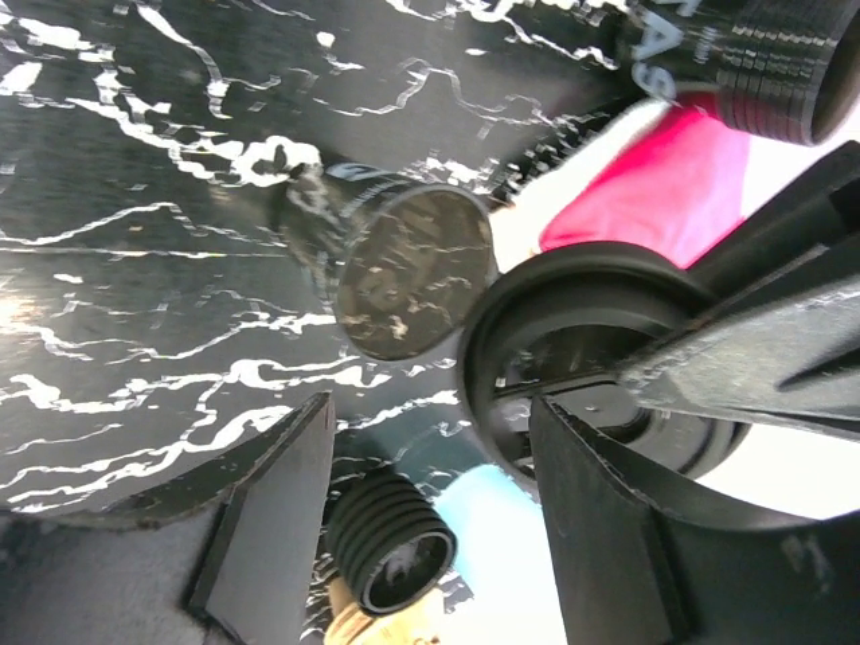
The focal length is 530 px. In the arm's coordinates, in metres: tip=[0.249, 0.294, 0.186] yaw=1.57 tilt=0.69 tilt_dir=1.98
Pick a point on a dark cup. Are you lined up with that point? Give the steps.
Dark cup: at (393, 247)
Going straight down, the gripper lands at: (221, 210)
Offset right in the image ≈ 0.038 m
Offset up in the image ≈ 0.006 m (measured in the arm's xy plane; from this camera angle, the point appears below the landing spot)
Image right, in the arm's axes = (cos(yaw), sin(yaw)) = (cos(1.57), sin(1.57)) = (0.001, 1.000)
Image up, in the arm's axes = (-sin(yaw), cos(yaw)) = (-1.000, 0.001)
Move = offset right × image right + offset up × image up = 0.038 × (0.001, 1.000) + 0.006 × (-1.000, 0.001) = (-0.006, 0.038) m
Goal = tip + move = (0.249, 0.294) + (-0.006, 0.038) = (0.243, 0.332) m
Distance to move = √((-0.006)² + 0.038²) = 0.038 m
Lined up (within 0.02 m)? 0.038 ≥ 0.02, so no
